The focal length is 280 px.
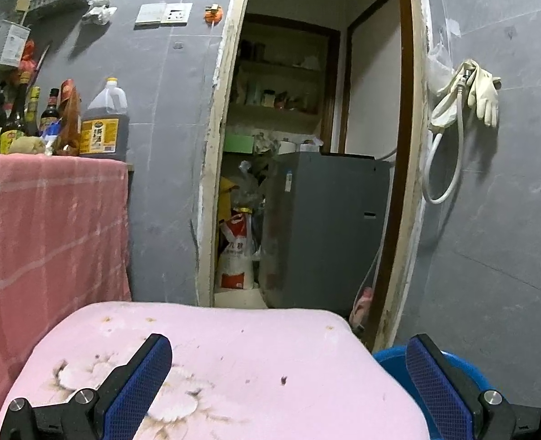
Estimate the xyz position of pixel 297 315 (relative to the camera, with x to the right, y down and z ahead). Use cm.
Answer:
(4.4, 15.6, 43.7)

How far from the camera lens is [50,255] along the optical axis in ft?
1.041

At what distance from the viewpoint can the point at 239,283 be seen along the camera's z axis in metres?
1.745

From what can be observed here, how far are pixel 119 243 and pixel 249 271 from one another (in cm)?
121.9

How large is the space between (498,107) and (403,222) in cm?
56.7

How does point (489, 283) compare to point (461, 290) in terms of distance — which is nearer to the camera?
point (489, 283)

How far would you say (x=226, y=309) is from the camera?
1.457 ft

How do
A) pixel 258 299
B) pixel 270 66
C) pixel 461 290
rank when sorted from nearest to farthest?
1. pixel 461 290
2. pixel 258 299
3. pixel 270 66

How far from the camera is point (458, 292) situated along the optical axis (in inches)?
30.81

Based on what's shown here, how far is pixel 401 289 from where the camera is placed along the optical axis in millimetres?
961

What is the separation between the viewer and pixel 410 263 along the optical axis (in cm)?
94.2

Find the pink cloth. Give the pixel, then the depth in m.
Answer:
[239,405], 0.218 m

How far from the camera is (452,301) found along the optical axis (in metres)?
0.807

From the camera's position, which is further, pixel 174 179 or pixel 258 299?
pixel 258 299

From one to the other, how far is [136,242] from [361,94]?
5.386 ft

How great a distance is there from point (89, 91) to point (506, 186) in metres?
1.286

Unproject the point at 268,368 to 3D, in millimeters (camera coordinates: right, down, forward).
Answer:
(-4, 172, 292)

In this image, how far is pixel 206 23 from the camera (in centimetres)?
69.4
